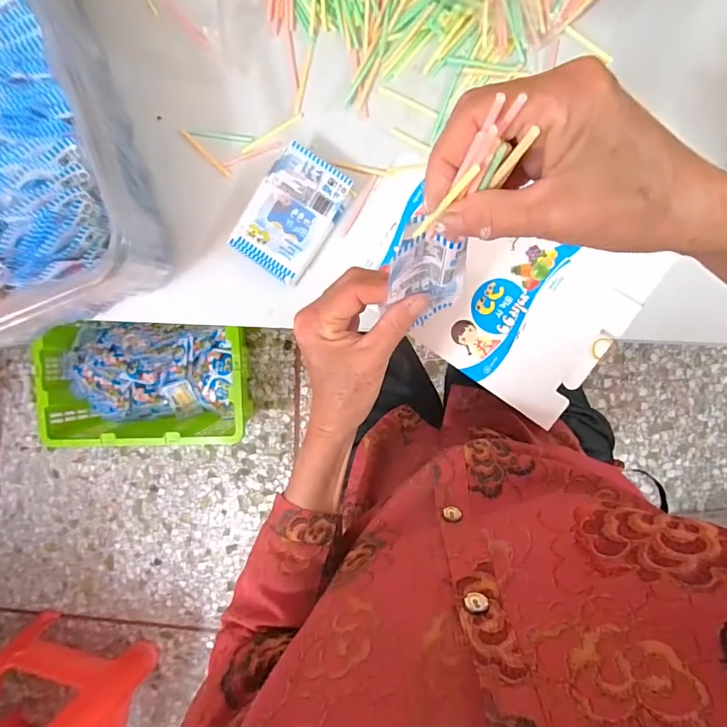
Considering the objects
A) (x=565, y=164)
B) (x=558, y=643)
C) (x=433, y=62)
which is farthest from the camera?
(x=433, y=62)

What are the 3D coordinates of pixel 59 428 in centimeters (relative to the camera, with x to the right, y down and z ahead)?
(-67.9, 15.3, 100.0)

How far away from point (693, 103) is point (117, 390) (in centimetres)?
110.2

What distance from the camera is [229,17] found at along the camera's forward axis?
428 millimetres

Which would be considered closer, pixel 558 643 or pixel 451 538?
pixel 558 643

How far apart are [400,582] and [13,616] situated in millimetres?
1418

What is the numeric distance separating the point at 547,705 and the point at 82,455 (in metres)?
1.252

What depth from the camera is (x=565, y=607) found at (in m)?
0.218

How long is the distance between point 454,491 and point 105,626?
1.245 metres

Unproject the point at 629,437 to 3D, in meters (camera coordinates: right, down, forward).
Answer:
(0.642, 0.181, 0.985)

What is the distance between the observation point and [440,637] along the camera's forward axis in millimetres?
230

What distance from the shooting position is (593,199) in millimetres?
180

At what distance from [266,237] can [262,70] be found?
15.7cm

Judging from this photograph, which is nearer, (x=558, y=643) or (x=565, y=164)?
(x=565, y=164)

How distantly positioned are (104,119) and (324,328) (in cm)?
28.7

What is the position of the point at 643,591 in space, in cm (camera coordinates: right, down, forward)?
(14.3, 11.6, 20.2)

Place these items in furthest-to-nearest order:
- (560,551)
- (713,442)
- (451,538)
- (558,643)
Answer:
(713,442) → (451,538) → (560,551) → (558,643)

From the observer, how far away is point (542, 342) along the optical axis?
0.389m

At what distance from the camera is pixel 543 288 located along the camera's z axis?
391 millimetres

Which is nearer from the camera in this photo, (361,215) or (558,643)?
(558,643)

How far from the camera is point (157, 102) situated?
17.57 inches

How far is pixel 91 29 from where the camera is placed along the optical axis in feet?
1.443

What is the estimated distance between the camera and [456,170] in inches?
7.89
